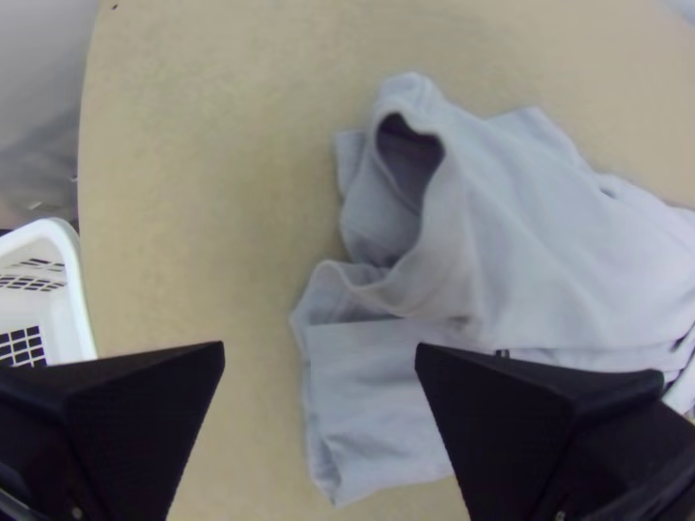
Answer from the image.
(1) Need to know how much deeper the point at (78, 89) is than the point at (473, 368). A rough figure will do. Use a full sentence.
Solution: The depth offset of the point at (78, 89) relative to the point at (473, 368) is 239 mm.
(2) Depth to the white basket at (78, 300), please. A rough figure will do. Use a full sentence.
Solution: The range from the camera to the white basket at (78, 300) is 194 mm.
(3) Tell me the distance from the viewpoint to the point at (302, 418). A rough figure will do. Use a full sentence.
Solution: The image puts the point at (302, 418) at a depth of 197 mm.
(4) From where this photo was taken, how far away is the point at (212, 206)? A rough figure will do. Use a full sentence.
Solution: Looking through the camera, the point at (212, 206) is about 195 mm away.
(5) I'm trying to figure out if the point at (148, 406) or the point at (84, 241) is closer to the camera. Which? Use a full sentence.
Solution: Between the point at (148, 406) and the point at (84, 241), the lens is nearest to the point at (148, 406).
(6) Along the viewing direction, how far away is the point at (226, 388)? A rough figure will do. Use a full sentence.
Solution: By my estimate, the point at (226, 388) is 197 mm from the camera.
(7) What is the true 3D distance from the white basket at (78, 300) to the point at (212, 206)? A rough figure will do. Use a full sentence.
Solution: distance from the white basket at (78, 300) to the point at (212, 206) is roughly 138 mm
